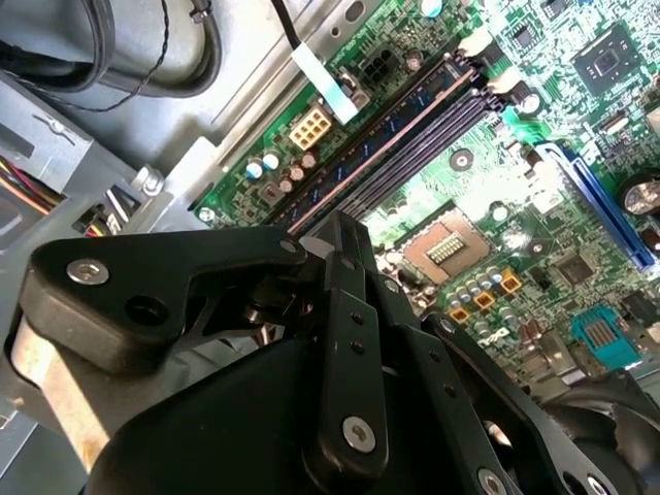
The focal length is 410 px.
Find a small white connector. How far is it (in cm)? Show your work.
Location: (308, 129)
Endpoints: (297, 144), (325, 112)
Size in the image = √((325 − 297)² + (144 − 112)²) = 43 px
True size ≈ 2.0 cm
Distance from the camera = focal length × true size / size in the image = 410 × 2.0 / 43 = 19.1 cm
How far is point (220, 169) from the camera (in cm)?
22.1
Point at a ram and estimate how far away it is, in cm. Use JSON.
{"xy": [385, 137], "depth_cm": 16.8}
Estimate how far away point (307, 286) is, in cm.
11.6
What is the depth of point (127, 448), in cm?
5.2
